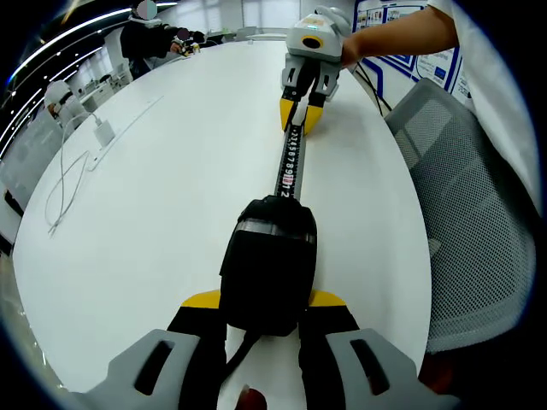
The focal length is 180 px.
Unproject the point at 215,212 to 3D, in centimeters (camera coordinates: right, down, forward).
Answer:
(-5.7, 0.5, 18.7)

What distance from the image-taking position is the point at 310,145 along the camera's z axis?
0.243 meters

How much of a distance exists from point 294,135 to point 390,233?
0.183m

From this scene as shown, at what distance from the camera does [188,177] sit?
21.3 centimetres

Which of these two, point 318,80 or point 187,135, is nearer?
point 318,80

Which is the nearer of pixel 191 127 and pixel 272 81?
pixel 191 127

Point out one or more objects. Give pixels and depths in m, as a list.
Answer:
- black tape measure case (269, 256): 0.073 m

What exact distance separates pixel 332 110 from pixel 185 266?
35.8 cm

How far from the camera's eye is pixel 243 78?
417 mm

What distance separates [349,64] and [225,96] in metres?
0.268

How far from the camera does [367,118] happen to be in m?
0.302

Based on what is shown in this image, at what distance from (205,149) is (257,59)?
636 mm

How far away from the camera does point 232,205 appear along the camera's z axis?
192 millimetres

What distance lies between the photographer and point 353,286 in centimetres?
15.5

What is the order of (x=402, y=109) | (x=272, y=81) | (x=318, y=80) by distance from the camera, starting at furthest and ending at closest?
(x=272, y=81), (x=402, y=109), (x=318, y=80)

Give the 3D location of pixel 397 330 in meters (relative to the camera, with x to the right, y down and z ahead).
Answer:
(0.142, 0.137, 0.125)

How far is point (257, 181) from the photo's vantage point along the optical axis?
0.208 metres

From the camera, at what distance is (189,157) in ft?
0.766
